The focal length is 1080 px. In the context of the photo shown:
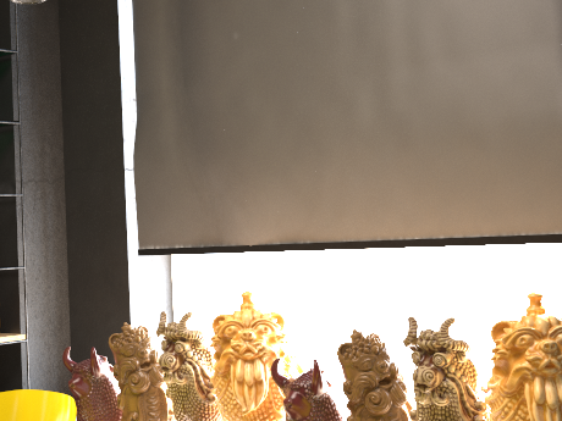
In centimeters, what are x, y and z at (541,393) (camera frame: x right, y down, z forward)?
(69, 49, 294)

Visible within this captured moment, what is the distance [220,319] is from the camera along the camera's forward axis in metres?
3.76

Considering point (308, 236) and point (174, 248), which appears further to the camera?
point (174, 248)

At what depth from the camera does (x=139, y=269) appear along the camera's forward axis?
5058 millimetres

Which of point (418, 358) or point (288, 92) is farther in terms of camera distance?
point (288, 92)

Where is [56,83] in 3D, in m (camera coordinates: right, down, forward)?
(-1.11, -0.63, 5.28)

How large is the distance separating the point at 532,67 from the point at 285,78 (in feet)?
3.55

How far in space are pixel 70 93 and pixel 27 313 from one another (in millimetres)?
1096

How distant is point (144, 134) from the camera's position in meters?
4.93

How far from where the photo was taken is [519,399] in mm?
3013

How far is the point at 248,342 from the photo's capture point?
3.62 metres

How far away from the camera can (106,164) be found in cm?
509

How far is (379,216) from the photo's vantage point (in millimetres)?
4124

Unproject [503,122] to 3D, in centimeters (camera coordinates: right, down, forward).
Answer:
(77, -31, 378)

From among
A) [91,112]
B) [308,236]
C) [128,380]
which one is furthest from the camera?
[91,112]

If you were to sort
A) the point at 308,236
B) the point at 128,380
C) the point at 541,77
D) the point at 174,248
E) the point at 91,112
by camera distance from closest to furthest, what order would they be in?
the point at 541,77, the point at 128,380, the point at 308,236, the point at 174,248, the point at 91,112

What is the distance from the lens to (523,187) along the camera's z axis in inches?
147

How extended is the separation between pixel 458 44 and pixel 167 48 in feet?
4.88

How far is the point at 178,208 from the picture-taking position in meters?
4.79

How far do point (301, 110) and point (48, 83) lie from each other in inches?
60.2

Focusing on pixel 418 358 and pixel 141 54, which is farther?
pixel 141 54

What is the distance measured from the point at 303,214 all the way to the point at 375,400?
1.18 meters

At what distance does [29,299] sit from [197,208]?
39.4 inches
